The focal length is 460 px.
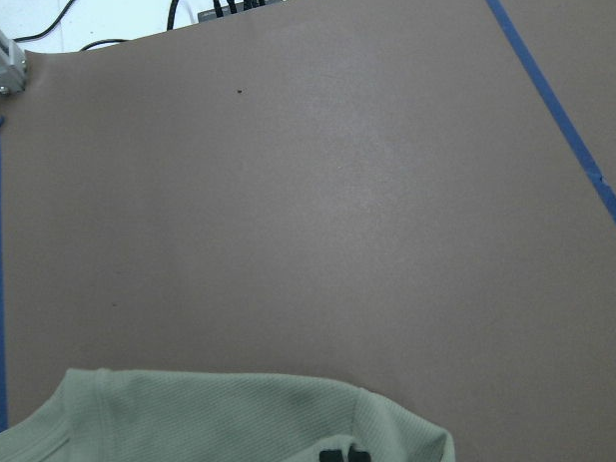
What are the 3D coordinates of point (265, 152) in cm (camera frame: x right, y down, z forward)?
(-3.0, -5.6, 32.6)

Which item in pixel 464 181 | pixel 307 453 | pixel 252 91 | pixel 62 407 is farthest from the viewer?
pixel 252 91

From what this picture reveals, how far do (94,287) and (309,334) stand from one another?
0.460 ft

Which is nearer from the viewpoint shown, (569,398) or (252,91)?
(569,398)

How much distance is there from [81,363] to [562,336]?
0.934ft

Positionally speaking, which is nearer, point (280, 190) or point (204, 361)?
point (204, 361)

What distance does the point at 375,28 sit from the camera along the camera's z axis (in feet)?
1.202

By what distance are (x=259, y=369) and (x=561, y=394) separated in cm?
17.1

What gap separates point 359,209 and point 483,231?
8.0 cm

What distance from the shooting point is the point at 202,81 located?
1.160ft

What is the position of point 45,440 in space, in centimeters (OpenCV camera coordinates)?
(-14.8, 11.8, 25.8)

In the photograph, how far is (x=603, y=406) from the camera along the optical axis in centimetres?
25.5

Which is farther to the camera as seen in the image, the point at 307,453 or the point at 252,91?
the point at 252,91

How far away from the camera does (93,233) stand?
0.306 meters

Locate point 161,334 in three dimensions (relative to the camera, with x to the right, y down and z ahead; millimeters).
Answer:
(-89, 63, 280)

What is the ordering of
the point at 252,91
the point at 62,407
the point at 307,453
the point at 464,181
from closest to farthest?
the point at 307,453 < the point at 62,407 < the point at 464,181 < the point at 252,91

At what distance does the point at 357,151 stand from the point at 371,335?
0.421 ft

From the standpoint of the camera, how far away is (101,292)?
0.291 meters

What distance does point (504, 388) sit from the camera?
0.260 metres

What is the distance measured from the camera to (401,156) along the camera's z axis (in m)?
0.321

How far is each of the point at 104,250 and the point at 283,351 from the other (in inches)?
5.33

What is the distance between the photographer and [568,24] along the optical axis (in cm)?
36.0

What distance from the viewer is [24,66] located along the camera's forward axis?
0.350 metres
